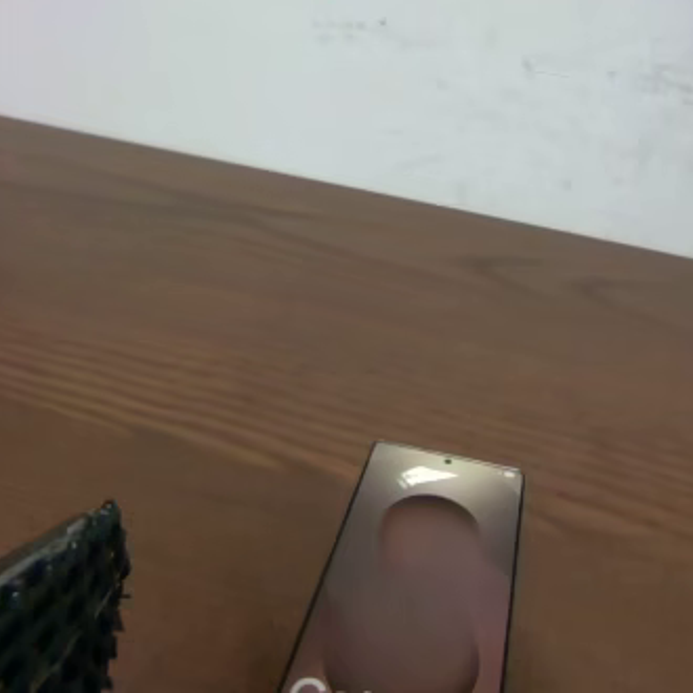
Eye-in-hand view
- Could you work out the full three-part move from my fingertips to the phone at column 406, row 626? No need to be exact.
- 1 centimetre left, 15 centimetres down, 11 centimetres forward
